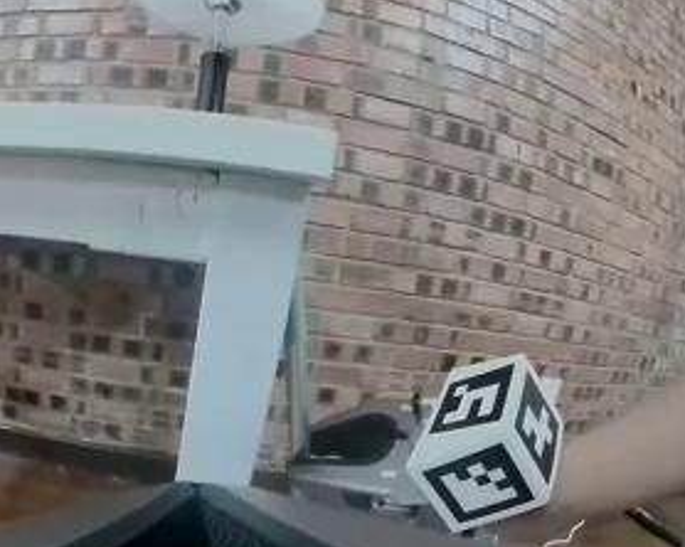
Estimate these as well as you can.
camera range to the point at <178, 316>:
75.3 centimeters
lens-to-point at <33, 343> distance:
63.8 centimeters
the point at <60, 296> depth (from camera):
65.0 centimeters
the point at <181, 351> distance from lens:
76.7 centimeters
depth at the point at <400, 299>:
92.9 centimeters
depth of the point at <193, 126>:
15.5 centimeters
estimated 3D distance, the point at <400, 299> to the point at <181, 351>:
53.0 centimeters
